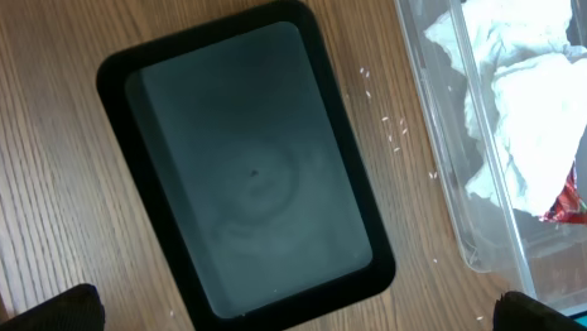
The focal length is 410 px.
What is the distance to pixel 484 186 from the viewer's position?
38.1cm

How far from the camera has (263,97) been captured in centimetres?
37.6

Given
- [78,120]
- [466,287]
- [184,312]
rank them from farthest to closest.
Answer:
[466,287] → [184,312] → [78,120]

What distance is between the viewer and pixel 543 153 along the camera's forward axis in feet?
1.16

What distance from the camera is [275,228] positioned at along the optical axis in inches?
15.40

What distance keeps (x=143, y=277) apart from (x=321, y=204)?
181 mm

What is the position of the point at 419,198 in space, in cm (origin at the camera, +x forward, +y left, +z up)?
(40.5, -12.5, -3.3)

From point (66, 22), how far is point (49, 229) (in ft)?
0.61

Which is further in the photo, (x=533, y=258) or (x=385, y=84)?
(x=533, y=258)

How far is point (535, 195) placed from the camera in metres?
0.37

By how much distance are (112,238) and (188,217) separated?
72 mm

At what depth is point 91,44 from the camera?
14.19 inches

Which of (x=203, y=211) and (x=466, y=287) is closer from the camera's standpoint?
(x=203, y=211)

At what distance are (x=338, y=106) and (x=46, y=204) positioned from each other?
0.28 meters

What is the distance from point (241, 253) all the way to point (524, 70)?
30.0cm

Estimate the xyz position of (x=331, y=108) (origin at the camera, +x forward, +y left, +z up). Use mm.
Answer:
(383, -36, 54)

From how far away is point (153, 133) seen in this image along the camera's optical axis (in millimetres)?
371

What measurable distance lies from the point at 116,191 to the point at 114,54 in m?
0.12

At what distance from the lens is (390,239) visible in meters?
0.41

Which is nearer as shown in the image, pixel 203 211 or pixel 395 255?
pixel 203 211

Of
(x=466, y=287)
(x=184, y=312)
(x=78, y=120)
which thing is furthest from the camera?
(x=466, y=287)

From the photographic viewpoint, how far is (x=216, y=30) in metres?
0.36

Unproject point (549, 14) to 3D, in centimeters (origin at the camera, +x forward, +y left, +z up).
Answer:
(37.8, -24.1, 14.2)
